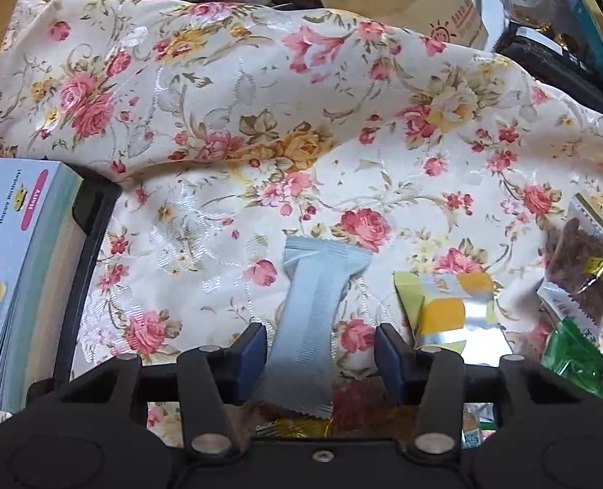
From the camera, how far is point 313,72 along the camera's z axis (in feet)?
0.527

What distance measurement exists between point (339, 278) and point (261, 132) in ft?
0.265

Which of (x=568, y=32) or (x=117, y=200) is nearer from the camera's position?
(x=117, y=200)

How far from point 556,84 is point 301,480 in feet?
0.916

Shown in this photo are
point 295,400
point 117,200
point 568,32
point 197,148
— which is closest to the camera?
point 295,400

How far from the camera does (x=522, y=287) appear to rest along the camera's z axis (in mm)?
179

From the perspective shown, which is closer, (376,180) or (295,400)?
(295,400)

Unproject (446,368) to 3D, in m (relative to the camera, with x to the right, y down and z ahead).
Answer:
(0.036, 0.031, 0.086)

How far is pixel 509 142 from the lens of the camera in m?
0.195

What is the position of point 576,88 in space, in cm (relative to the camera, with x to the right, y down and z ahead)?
(19.1, -11.0, 19.8)

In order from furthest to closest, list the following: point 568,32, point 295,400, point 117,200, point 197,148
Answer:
point 568,32, point 117,200, point 197,148, point 295,400

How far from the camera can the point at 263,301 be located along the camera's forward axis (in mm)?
180

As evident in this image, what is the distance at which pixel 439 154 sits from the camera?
0.204 m

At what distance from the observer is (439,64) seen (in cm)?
16.5

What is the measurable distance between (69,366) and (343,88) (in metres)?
0.201

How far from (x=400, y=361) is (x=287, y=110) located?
12.6cm

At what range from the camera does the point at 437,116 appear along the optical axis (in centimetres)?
18.9

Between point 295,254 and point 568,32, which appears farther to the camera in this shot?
point 568,32

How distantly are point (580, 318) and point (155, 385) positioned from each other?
0.623ft

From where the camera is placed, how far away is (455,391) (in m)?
0.074

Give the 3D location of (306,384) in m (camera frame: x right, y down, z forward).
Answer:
(0.001, 0.060, 0.155)

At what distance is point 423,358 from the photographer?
0.099m

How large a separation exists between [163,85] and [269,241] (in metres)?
0.093
